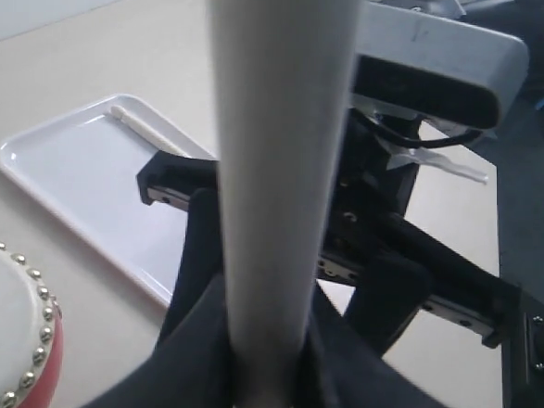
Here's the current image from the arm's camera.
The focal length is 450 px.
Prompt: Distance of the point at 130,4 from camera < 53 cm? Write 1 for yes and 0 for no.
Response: 0

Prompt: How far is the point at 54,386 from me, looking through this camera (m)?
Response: approximately 0.271 m

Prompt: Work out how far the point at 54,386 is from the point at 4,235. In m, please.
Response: approximately 0.174 m

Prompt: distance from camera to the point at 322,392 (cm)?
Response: approximately 6.9 cm

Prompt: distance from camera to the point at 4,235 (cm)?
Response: approximately 38.9 cm

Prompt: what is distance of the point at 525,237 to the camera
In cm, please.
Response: approximately 205.6 cm

